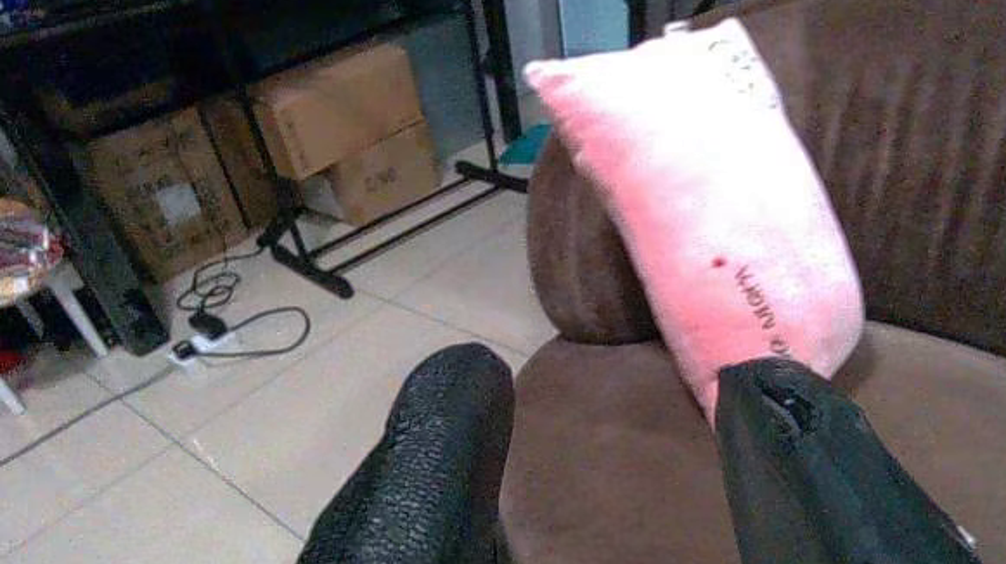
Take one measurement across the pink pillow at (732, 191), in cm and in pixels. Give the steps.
True size ≈ 19.7 cm
Edges: (625, 248), (806, 153)
Apparent size = √((806 - 625)² + (248 - 153)²) = 204 px
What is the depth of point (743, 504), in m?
0.086
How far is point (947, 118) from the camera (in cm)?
70.3
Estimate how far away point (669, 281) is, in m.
0.612
